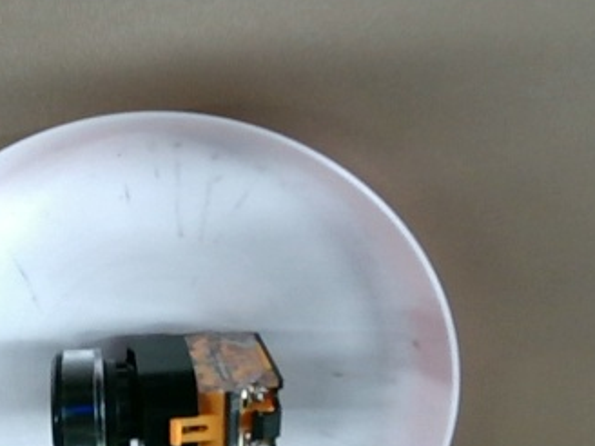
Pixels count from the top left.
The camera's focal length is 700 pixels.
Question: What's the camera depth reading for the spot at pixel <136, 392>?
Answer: 19.9 centimeters

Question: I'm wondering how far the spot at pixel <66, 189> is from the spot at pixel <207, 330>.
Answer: 6.5 centimeters

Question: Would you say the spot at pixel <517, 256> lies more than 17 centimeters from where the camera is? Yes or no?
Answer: Yes

